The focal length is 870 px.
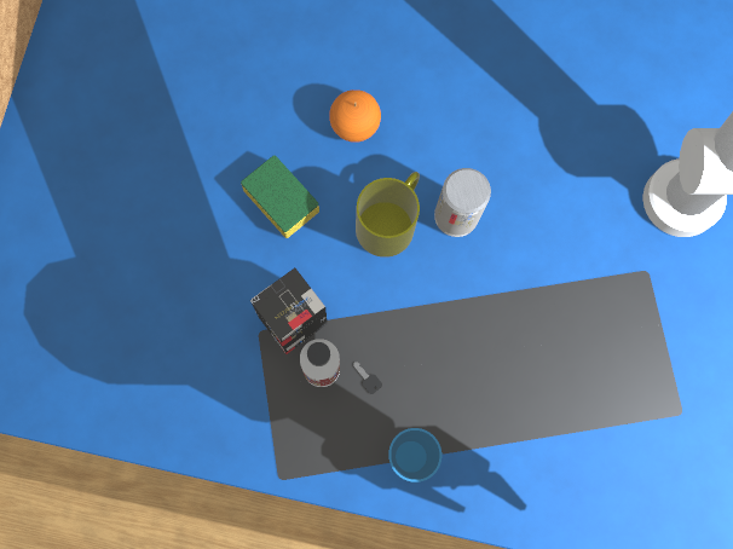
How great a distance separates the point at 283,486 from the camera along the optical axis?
121.8 centimetres

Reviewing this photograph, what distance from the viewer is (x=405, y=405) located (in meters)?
1.248

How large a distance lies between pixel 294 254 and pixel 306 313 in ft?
0.563

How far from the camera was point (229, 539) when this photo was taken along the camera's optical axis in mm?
1880

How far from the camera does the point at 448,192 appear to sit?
47.16 inches

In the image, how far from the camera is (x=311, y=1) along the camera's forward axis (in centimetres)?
139.7

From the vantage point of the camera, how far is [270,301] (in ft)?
3.780

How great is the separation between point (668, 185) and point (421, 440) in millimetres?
522

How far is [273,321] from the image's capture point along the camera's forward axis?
114.6 cm

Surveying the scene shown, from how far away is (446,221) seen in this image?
1.257m

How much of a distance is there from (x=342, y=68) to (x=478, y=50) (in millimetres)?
215

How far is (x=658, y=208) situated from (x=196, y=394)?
28.55 inches

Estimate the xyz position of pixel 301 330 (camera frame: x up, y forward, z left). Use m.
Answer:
(-0.076, 1.183, 0.088)

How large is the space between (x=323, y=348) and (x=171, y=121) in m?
0.471

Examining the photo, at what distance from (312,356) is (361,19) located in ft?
1.913

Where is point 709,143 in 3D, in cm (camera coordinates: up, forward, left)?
(16.8, 113.1, -43.9)

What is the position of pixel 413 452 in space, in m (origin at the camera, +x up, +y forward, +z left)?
(-0.251, 1.229, -0.066)

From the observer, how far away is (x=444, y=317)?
4.200ft
